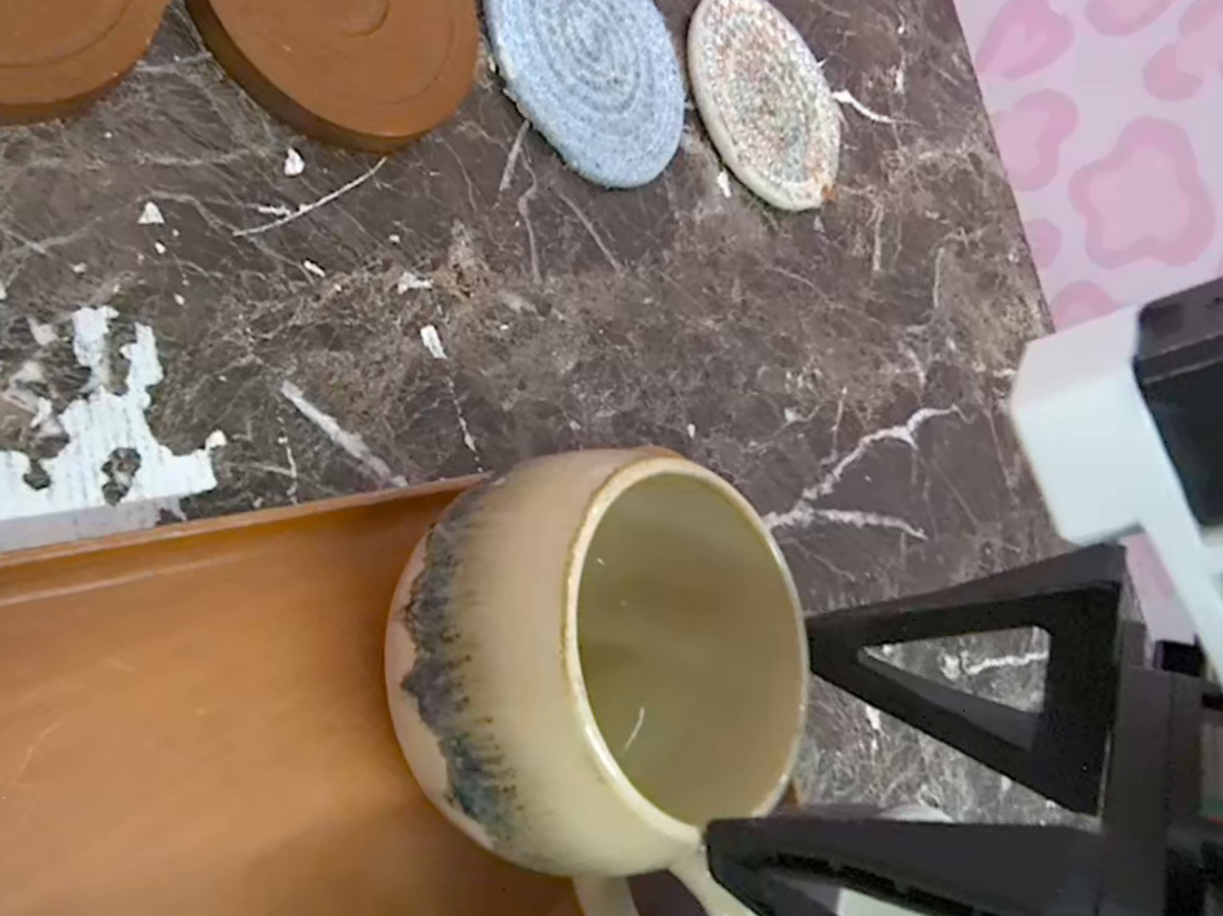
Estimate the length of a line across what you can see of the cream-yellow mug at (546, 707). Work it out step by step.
True span ≈ 10.4 cm
Endpoints: (388, 683), (796, 747)
Span in the image = √((796 − 388)² + (747 − 683)²) = 413 px
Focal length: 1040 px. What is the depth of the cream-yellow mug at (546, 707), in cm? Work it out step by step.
Distance from the camera = focal length × true span / span in the image = 1040 × 10.4 / 413 = 26.2 cm
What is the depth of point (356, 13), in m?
0.35
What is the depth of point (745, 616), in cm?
27.8
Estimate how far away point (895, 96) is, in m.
0.59
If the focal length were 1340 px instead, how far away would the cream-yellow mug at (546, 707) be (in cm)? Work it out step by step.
Distance from the camera = focal length × true span / span in the image = 1340 × 10.4 / 413 = 33.7 cm
